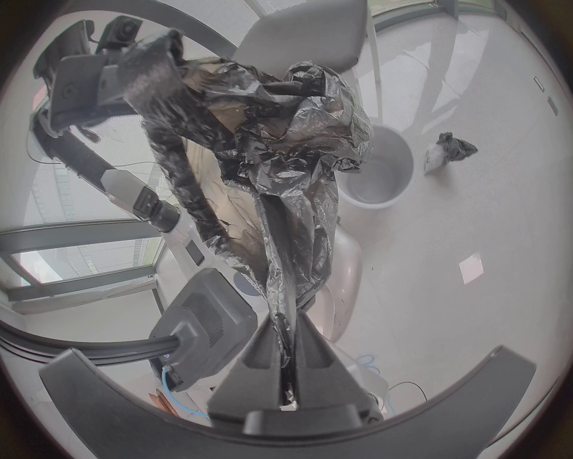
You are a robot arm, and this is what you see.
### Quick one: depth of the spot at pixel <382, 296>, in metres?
0.551

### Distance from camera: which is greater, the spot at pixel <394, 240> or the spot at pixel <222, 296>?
spot at pixel <394, 240>

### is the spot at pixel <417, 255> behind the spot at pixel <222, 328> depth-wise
Yes.

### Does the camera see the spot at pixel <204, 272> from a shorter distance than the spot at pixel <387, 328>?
Yes.

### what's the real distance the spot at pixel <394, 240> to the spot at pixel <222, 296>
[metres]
0.602

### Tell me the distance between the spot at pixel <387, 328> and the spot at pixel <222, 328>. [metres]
0.698

